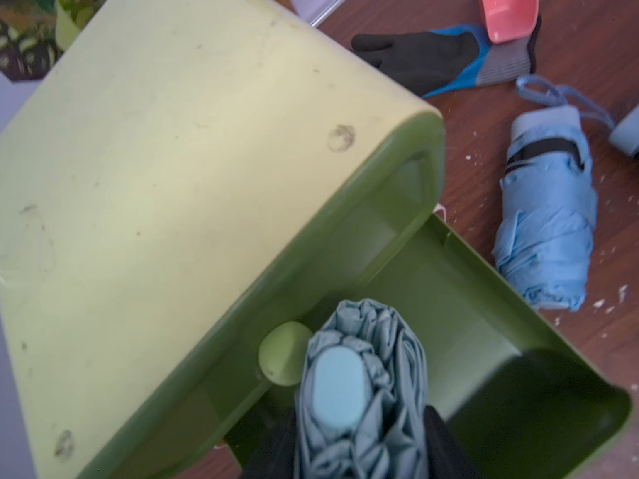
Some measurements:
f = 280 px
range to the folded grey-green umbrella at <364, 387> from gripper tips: 3.1cm
